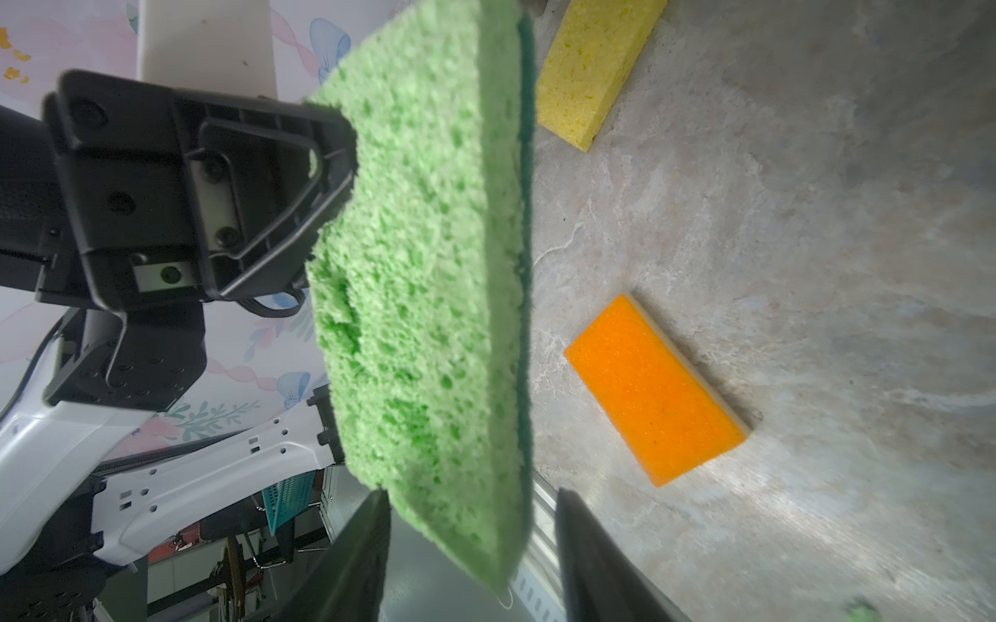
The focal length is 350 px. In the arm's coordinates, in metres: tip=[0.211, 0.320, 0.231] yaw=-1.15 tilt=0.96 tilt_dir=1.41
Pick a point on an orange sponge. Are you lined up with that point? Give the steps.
Orange sponge: at (672, 418)
Where the gripper would land, going straight down: (467, 510)
Gap right in the picture ≈ -0.019 m, after correcting for the viewing angle (in raw pixels, the point is right of the landing spot)
Gap up in the picture ≈ -0.019 m, after correcting for the viewing angle (in raw pixels, the point is above the landing spot)
Picture right, in the arm's axes = (cos(yaw), sin(yaw)) = (cos(-1.15), sin(-1.15)) = (0.408, -0.913)
Picture up, in the arm's axes = (-sin(yaw), cos(yaw)) = (0.913, 0.408)
Move = gap right × picture right + gap up × picture up = -0.019 × (0.408, -0.913) + (-0.019) × (0.913, 0.408) = (-0.025, 0.010) m
Target = tip + move = (0.211, 0.320) + (-0.025, 0.010) = (0.186, 0.330) m
Length of the move = √((-0.025)² + 0.010²) = 0.027 m
Lined up (within 0.02 m)? 0.027 ≥ 0.02, so no
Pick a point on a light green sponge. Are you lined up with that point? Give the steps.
Light green sponge: at (416, 266)
Where the gripper would land, going straight down: (467, 510)
Gap right in the picture ≈ 0.007 m, after correcting for the viewing angle (in raw pixels, the point is left of the landing spot)
Gap up in the picture ≈ 0.060 m
Picture right, in the arm's axes = (cos(yaw), sin(yaw)) = (cos(-1.15), sin(-1.15)) = (0.408, -0.913)
Picture up, in the arm's axes = (-sin(yaw), cos(yaw)) = (0.913, 0.408)
Move = gap right × picture right + gap up × picture up = 0.007 × (0.408, -0.913) + 0.060 × (0.913, 0.408) = (0.058, 0.018) m
Target = tip + move = (0.211, 0.320) + (0.058, 0.018) = (0.269, 0.338) m
Length of the move = √(0.058² + 0.018²) = 0.061 m
Lined up (within 0.02 m)? 0.061 ≥ 0.02, so no
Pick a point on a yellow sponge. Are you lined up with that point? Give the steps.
Yellow sponge: at (603, 33)
Where the gripper would land, going straight down: (467, 510)
Gap right in the picture ≈ -0.063 m, after correcting for the viewing angle (in raw pixels, the point is right of the landing spot)
Gap up in the picture ≈ 0.251 m
Picture right, in the arm's axes = (cos(yaw), sin(yaw)) = (cos(-1.15), sin(-1.15)) = (0.408, -0.913)
Picture up, in the arm's axes = (-sin(yaw), cos(yaw)) = (0.913, 0.408)
Move = gap right × picture right + gap up × picture up = -0.063 × (0.408, -0.913) + 0.251 × (0.913, 0.408) = (0.203, 0.160) m
Target = tip + move = (0.211, 0.320) + (0.203, 0.160) = (0.414, 0.480) m
Length of the move = √(0.203² + 0.160²) = 0.258 m
Lined up (within 0.02 m)? 0.258 ≥ 0.02, so no
